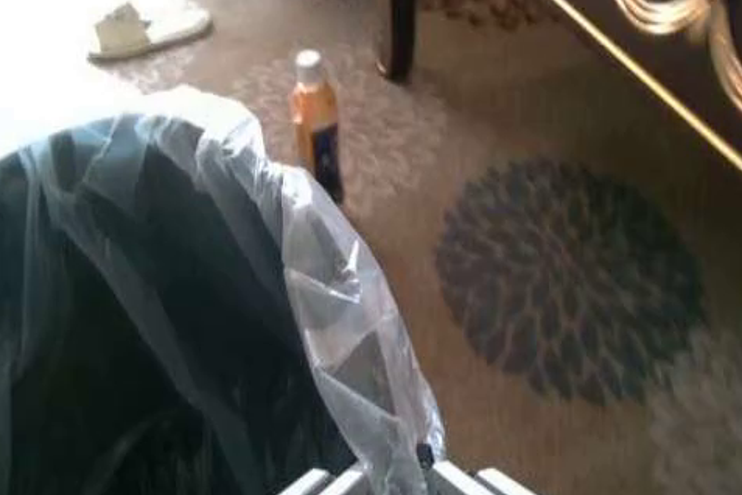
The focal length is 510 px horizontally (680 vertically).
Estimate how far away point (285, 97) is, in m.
0.991
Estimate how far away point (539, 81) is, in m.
0.966
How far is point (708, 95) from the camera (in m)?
0.351
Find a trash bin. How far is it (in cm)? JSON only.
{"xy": [129, 321], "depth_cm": 20.4}
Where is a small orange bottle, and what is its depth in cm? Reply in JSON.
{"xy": [311, 98], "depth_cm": 64.3}
